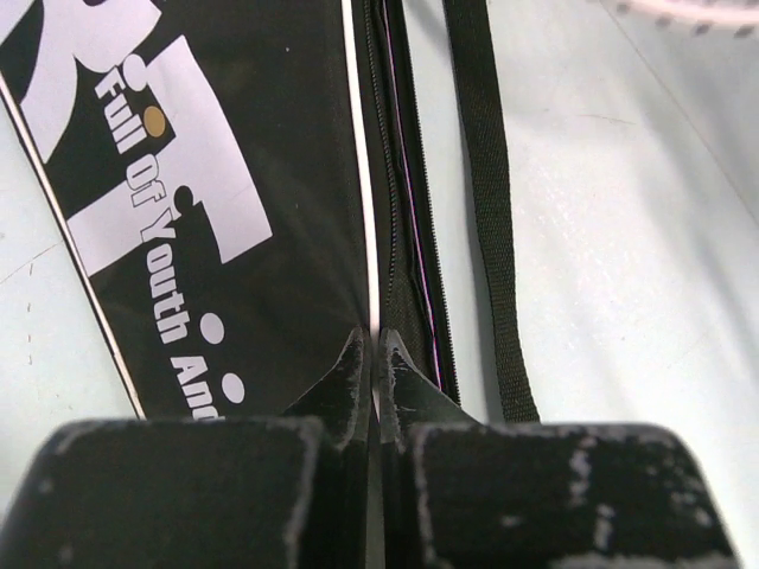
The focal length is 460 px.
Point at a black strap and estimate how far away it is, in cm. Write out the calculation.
Pixel: (480, 109)
Endpoints: (476, 212), (510, 207)
Span in the image = √((510 − 476)² + (212 − 207)²) = 34 px
Actual span ≈ 1.5 cm
Depth = focal length × actual span / span in the image = 460 × 1.5 / 34 = 20.3 cm
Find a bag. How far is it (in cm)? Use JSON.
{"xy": [225, 153], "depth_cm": 17.9}
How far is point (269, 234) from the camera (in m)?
0.174
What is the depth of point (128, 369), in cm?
20.2
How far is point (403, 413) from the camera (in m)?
0.083
